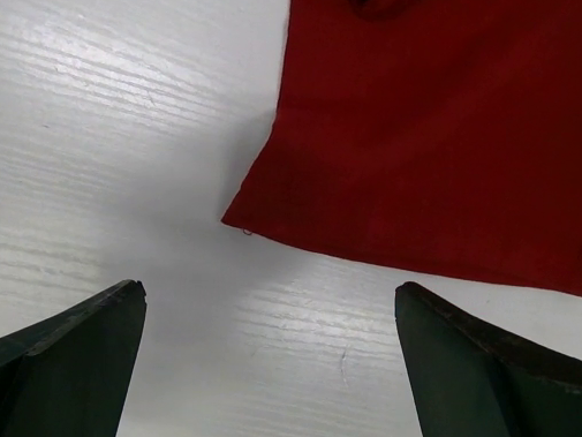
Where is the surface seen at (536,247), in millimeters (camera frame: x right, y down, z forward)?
(119, 14, 217)

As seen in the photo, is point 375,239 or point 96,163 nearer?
point 96,163

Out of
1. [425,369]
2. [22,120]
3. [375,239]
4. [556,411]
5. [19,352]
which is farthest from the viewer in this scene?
[375,239]

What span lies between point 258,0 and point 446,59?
0.268 feet

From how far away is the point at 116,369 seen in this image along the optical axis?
123mm

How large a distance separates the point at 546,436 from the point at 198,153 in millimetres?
148

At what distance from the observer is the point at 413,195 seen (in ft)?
0.653

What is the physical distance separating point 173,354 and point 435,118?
151 millimetres

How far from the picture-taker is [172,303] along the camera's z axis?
0.607 feet

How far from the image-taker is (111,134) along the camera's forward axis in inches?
6.68

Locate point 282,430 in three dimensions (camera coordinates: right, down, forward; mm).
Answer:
(-4, 99, 206)

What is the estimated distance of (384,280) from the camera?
205 mm

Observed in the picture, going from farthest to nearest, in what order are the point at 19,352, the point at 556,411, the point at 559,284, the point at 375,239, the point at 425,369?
the point at 559,284
the point at 375,239
the point at 425,369
the point at 19,352
the point at 556,411

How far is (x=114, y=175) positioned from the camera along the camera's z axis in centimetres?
17.2

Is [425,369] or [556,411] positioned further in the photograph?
[425,369]

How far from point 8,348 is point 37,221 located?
92 mm

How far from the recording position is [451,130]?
0.650 ft

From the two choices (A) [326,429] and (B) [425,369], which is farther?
(A) [326,429]

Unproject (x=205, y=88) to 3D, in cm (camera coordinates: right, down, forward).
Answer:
(-3.3, -5.0, 17.5)

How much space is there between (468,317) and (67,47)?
0.159 metres

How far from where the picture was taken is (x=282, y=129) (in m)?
0.182

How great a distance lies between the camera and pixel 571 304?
0.232 m

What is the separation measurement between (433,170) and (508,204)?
0.043m
